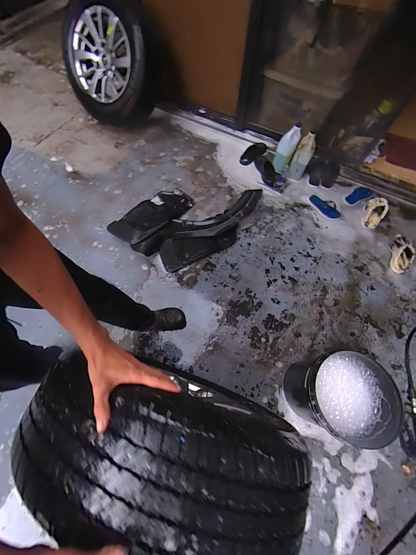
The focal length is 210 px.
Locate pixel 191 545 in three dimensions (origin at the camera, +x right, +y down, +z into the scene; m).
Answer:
(-0.023, 0.375, 0.301)

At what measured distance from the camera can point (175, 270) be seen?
1322 mm

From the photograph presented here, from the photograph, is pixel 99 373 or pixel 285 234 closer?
pixel 99 373

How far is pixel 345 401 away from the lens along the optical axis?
820mm

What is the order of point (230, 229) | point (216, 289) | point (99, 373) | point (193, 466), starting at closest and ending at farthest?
1. point (193, 466)
2. point (99, 373)
3. point (216, 289)
4. point (230, 229)

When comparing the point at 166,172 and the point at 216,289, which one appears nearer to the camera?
the point at 216,289

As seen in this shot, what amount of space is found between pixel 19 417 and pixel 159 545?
3.584 ft

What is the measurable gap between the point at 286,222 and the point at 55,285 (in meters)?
1.43

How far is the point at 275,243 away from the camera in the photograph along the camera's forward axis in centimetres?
141.9

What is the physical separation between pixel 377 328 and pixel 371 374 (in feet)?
1.56

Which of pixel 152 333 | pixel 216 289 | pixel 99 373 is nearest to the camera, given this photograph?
pixel 99 373

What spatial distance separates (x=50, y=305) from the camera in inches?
14.34

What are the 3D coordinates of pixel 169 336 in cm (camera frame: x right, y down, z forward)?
(-20.9, 31.8, 115.6)

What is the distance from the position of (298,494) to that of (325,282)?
3.694 feet

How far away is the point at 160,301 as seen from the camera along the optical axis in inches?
48.85

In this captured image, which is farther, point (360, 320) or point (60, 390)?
point (360, 320)

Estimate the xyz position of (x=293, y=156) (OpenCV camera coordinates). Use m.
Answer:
(0.589, -0.839, 1.486)

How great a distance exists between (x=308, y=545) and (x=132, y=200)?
1982 millimetres

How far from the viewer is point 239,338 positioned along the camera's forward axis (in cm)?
116.8

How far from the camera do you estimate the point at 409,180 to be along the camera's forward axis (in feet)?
5.08

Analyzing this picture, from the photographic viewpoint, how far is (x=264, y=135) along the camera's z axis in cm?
180.5

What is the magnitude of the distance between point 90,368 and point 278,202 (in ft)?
5.13

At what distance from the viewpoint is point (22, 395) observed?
3.385ft
